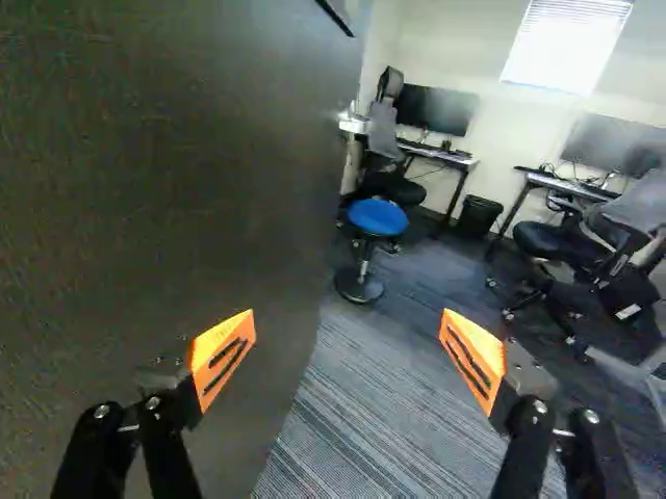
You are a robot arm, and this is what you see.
please estimate depth for the dark office chair at x=562, y=241

1.44 meters

Compare the round blue stool at x=377, y=218 with the black bin at x=479, y=214: which one is closer to the camera?

the round blue stool

Depth to the spot at pixel x=97, y=456, please.

0.08 meters

